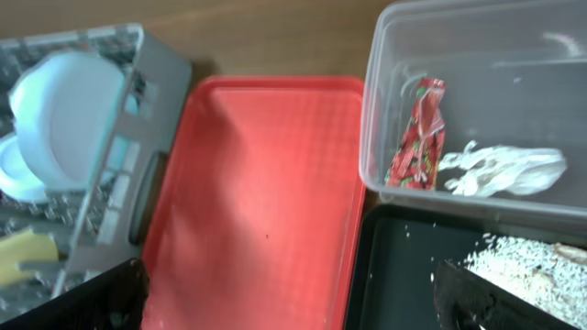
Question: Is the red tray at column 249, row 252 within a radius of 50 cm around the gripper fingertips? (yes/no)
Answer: Yes.

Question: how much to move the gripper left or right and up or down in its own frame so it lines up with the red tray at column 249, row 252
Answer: Left by 5.4 cm and down by 19.2 cm.

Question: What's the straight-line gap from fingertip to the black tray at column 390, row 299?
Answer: 26.4 cm.

